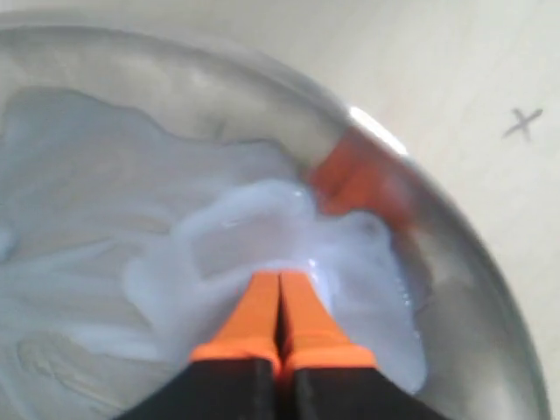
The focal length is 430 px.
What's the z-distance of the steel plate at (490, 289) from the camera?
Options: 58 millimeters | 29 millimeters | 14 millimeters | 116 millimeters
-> 116 millimeters
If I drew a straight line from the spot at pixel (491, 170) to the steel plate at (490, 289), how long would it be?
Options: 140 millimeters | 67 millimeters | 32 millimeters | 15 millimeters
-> 32 millimeters
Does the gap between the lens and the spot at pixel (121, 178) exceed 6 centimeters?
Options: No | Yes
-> Yes
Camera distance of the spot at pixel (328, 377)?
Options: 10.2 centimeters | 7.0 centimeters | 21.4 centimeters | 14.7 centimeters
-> 7.0 centimeters
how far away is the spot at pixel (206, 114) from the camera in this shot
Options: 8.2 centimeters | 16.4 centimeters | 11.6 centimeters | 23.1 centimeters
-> 11.6 centimeters
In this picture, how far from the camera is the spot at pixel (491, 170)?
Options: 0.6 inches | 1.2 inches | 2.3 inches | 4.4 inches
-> 4.4 inches
